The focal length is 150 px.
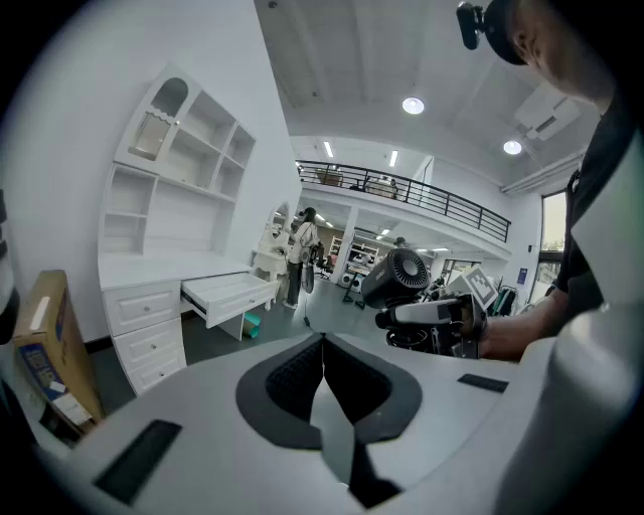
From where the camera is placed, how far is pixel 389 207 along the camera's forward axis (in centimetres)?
411.8

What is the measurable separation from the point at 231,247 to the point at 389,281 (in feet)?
6.024

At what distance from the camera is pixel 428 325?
16.0 cm

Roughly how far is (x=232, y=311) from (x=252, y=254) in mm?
1451

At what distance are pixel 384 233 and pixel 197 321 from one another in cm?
603.6

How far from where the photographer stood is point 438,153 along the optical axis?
11.552 feet

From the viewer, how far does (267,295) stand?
1043mm

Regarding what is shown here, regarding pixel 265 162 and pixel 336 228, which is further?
pixel 336 228

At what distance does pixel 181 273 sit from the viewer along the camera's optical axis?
2.158 ft

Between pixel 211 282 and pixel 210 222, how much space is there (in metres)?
0.739

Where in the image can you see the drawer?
[230,295]

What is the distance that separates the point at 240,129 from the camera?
97.8cm

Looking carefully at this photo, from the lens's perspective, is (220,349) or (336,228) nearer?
(220,349)

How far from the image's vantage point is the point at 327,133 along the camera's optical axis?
4339 mm

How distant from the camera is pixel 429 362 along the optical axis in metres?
0.059

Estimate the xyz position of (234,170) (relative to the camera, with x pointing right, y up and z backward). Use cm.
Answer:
(-81.4, 82.9, -120.5)

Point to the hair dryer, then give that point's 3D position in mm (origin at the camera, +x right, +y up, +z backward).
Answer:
(403, 274), at (113, -22, -195)

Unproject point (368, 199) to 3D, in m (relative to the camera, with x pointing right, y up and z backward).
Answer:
(1.402, 1.731, -4.214)

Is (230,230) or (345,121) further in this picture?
(345,121)
